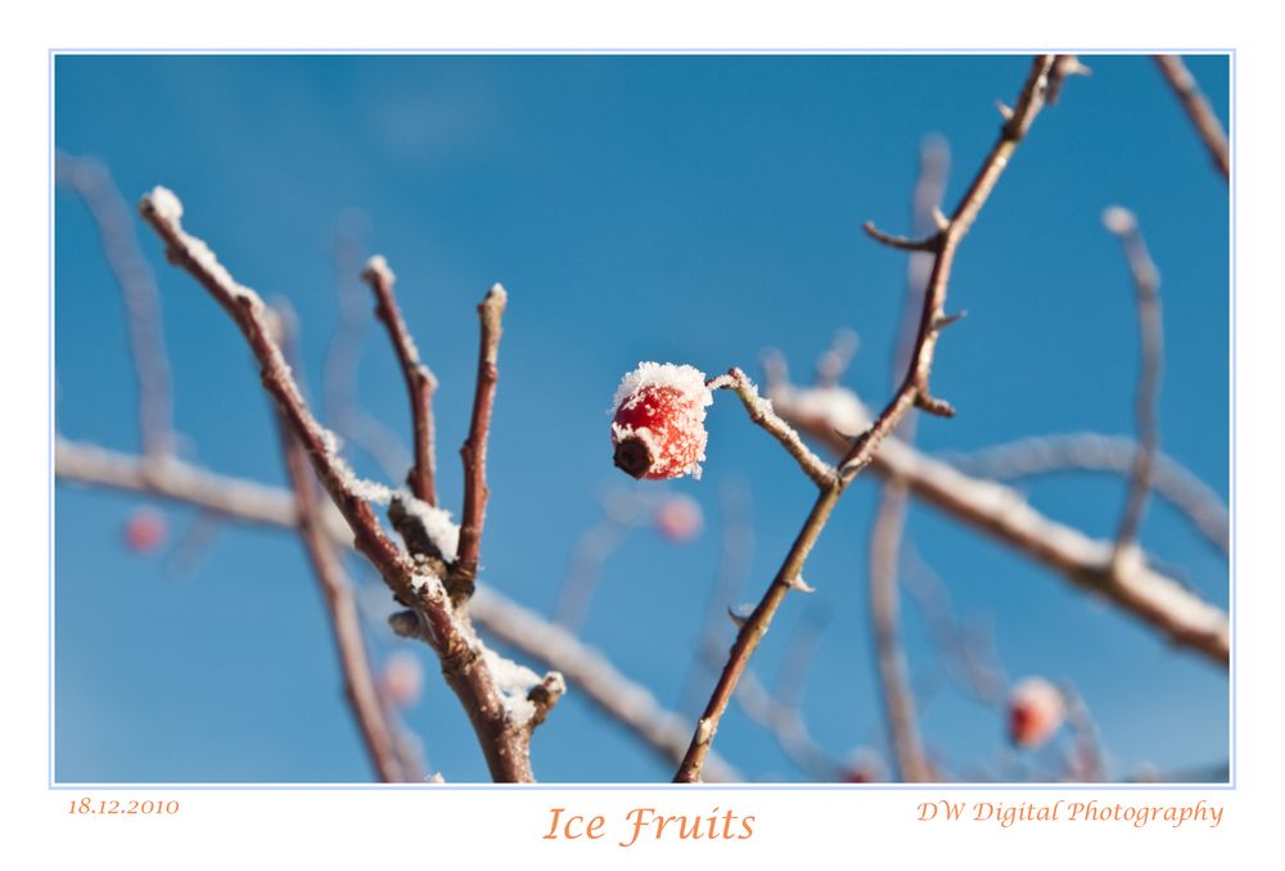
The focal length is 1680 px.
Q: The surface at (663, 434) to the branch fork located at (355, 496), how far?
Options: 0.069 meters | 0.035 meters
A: 0.035 meters
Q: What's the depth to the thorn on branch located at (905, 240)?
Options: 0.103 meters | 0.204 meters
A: 0.204 meters
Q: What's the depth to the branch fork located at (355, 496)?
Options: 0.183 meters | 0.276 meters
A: 0.183 meters
